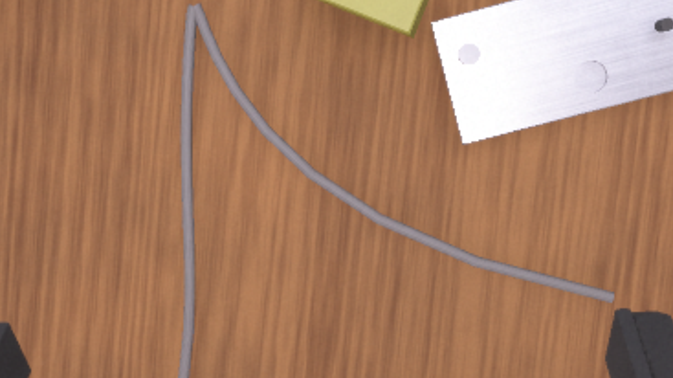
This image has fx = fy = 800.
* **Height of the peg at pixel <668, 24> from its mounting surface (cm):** 1
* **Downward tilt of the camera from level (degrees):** 78
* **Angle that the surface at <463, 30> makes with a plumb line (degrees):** 90
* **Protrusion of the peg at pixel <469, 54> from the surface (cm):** 2
